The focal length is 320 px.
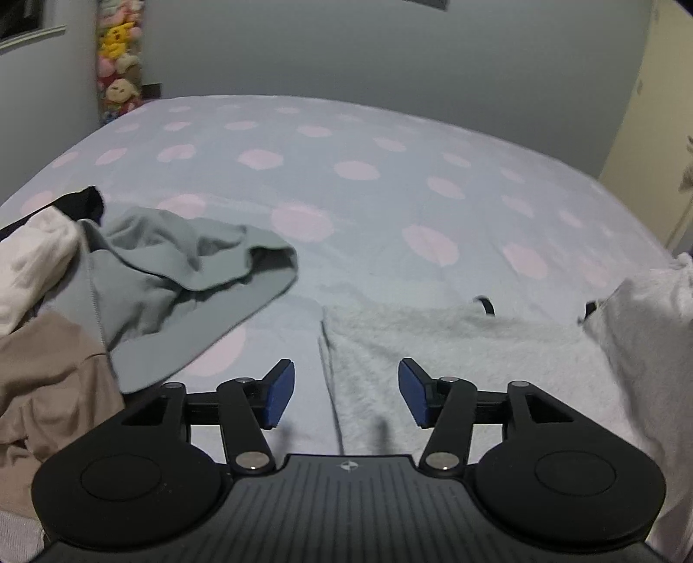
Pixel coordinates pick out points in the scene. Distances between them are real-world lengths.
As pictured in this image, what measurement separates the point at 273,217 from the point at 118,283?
18.1 cm

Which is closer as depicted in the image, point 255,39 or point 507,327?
point 507,327

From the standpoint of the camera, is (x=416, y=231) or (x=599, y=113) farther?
(x=599, y=113)

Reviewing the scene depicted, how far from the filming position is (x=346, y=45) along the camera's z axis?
1159 mm

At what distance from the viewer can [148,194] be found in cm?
33.0

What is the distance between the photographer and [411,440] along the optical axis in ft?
0.61

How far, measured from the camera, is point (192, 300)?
227 millimetres

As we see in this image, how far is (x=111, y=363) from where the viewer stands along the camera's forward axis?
0.16 meters

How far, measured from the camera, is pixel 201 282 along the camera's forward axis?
0.23m

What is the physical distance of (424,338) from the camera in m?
0.25

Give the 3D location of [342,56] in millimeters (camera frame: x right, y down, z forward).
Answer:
(-31, -1087, 1196)

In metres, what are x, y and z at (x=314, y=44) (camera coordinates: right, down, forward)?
(-0.160, -1.138, 1.155)

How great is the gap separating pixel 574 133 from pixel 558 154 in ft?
0.57

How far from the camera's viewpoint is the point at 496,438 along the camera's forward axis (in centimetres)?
18.3

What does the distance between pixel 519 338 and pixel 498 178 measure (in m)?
0.42

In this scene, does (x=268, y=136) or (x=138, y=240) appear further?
(x=268, y=136)

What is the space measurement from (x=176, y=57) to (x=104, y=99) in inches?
18.01

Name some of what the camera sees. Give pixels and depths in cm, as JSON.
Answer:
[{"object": "dotted bed sheet", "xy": [354, 216], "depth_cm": 35.3}, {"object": "light grey fleecy garment", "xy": [438, 347], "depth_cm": 24.2}]
